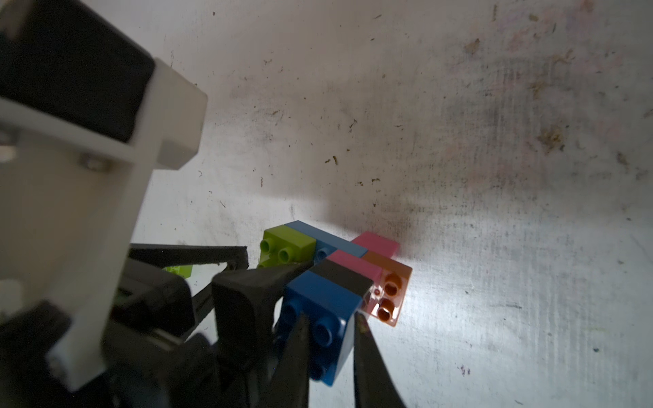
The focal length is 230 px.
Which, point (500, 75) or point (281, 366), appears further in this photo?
point (500, 75)

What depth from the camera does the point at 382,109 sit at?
0.20 meters

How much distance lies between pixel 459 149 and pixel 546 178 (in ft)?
0.18

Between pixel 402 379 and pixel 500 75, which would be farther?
pixel 402 379

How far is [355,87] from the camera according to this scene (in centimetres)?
20.6

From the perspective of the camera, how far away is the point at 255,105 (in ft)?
0.86

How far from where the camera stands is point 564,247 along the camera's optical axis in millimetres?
146

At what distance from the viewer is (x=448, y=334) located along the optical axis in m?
0.18

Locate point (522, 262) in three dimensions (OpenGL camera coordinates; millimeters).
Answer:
(131, -41, -156)

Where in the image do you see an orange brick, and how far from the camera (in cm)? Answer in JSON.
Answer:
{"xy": [388, 290], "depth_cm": 14.7}

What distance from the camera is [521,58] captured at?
15.2 centimetres

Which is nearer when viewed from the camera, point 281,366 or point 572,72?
point 281,366

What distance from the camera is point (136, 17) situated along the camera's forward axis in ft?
1.23

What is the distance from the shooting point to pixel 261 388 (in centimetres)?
11.1

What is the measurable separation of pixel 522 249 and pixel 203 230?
344mm

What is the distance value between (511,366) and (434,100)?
0.19 metres

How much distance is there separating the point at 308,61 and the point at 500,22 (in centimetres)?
15.7

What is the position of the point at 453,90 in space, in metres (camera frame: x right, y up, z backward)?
(0.091, 0.076, -0.171)
